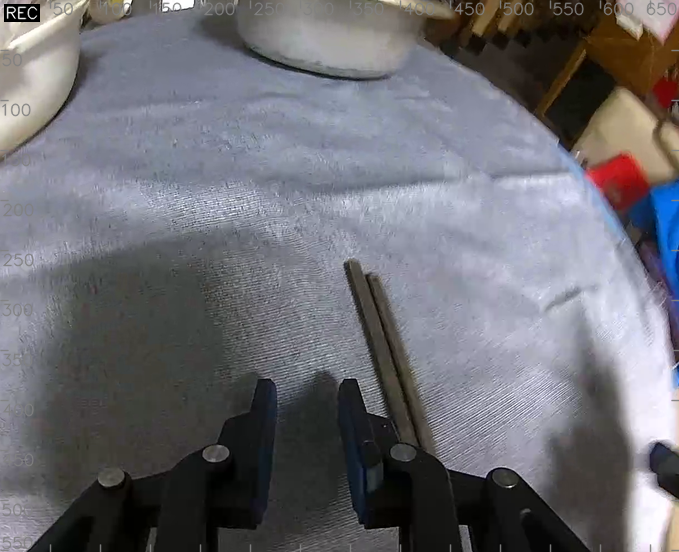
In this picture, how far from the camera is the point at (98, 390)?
10.0 centimetres
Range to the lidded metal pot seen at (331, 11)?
20.0 centimetres
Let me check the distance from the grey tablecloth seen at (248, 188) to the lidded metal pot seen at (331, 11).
16.5 centimetres
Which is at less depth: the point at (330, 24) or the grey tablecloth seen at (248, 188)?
the grey tablecloth seen at (248, 188)
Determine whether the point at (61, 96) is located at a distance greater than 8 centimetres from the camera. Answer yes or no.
yes
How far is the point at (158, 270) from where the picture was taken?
13.2 centimetres
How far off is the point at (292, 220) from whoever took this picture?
16.6 centimetres
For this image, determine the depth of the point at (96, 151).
15.5 centimetres
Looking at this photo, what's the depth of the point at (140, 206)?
14.5 centimetres
